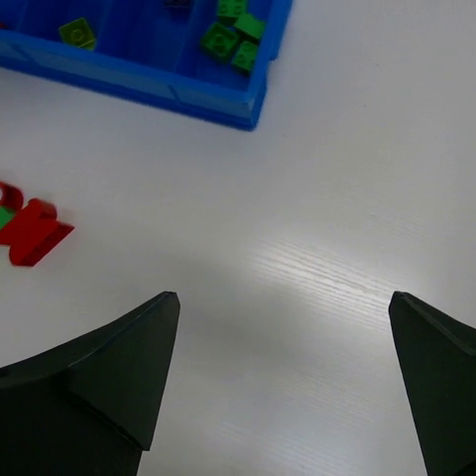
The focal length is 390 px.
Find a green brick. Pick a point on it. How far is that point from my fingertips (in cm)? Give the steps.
Where the fingertips would meet: pixel (283, 299), depth ≈ 14.9 cm
Green brick: pixel (220, 40), depth ≈ 43.0 cm
Ahead = object depth − fingertip depth = 43.0 − 14.9 = 28.1 cm
Right of the fingertips ≈ -7.5 cm
Down from the fingertips ≈ -24.7 cm
Total distance = √(ahead² + right² + down²) = √(28.1² + (-7.5)² + (-24.7)²) = 38.2 cm
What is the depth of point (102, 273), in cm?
42.5
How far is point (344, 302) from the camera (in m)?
0.428
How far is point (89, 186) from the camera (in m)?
0.434
